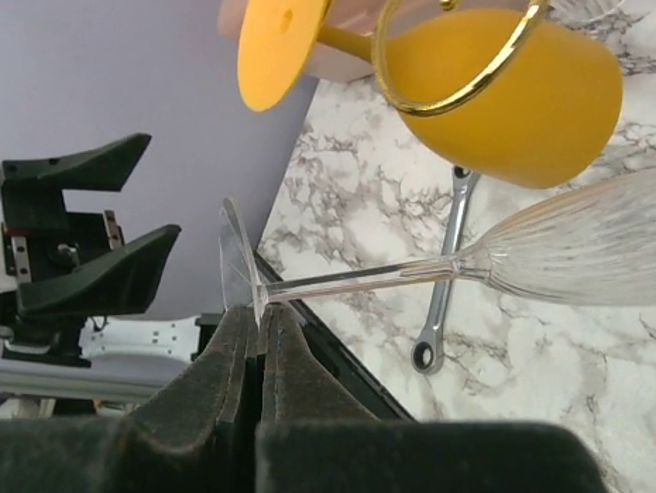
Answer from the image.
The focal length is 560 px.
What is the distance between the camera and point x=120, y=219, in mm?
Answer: 891
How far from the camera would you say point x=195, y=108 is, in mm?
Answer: 880
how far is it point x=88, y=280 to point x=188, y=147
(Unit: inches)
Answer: 21.4
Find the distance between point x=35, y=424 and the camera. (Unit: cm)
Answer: 3.3
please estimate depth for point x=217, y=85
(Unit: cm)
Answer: 88.2
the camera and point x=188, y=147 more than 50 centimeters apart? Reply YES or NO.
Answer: YES.
